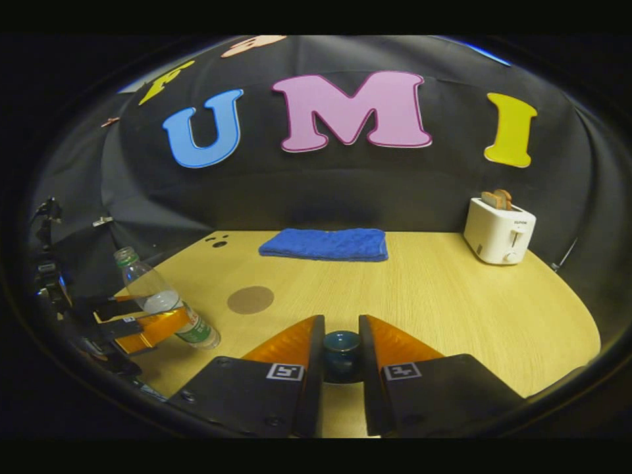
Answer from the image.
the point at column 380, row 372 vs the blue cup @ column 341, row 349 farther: the blue cup @ column 341, row 349
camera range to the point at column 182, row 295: 15.5 inches
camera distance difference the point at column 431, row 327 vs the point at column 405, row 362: 7.2 inches
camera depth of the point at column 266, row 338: 10.8 inches
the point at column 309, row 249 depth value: 21.3 inches
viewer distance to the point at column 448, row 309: 10.9 inches
